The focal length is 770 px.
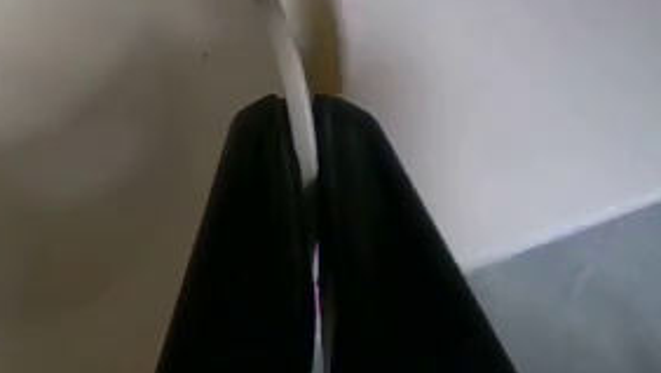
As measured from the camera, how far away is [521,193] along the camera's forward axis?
20.0cm

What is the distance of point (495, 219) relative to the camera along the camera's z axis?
0.657ft

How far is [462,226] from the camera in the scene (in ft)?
0.668

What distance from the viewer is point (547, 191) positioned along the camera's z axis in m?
0.198

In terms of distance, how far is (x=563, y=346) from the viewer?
1.973 feet

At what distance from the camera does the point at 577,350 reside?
23.58 inches

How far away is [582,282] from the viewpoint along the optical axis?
597 mm
